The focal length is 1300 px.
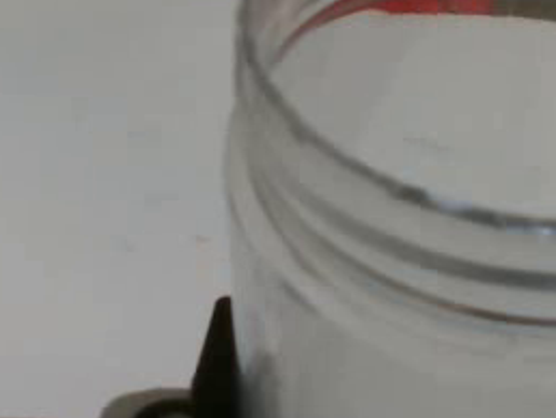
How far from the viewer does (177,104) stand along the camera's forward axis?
0.70m

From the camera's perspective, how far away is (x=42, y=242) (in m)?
0.61

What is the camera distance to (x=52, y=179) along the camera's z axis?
648 mm

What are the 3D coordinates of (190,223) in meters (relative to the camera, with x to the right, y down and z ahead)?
(-0.042, 0.007, 0.623)

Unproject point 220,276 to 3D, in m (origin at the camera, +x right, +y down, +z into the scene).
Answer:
(-0.026, 0.031, 0.593)

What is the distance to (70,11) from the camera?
773mm

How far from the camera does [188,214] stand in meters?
0.63

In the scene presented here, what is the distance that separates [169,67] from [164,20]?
53 mm

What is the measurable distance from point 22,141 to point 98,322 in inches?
5.64

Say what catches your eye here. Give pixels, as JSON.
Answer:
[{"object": "clear plastic jar", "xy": [529, 207]}]

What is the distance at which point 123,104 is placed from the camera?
2.295 ft

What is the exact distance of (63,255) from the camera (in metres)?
0.60

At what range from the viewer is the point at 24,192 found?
2.101 ft
